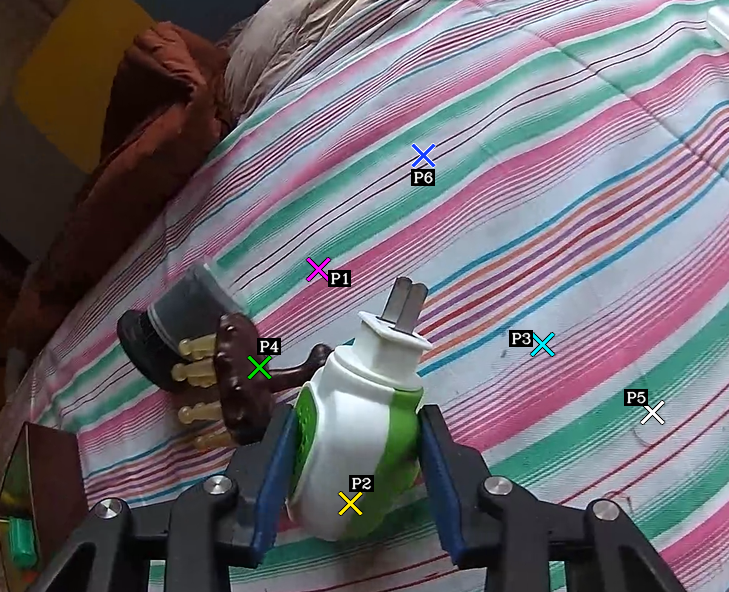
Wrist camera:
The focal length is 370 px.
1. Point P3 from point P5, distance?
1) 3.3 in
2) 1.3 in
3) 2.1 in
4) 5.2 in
3)
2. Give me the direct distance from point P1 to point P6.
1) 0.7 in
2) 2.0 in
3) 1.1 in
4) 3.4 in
4)
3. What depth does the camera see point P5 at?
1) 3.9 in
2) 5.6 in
1)
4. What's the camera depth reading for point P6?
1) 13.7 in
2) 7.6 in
2)
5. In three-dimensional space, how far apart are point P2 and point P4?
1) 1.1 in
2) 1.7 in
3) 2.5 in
3)
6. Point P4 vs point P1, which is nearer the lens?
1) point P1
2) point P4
2)
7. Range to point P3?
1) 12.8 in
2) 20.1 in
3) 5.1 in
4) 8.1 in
3)
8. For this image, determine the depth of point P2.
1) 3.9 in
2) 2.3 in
1)
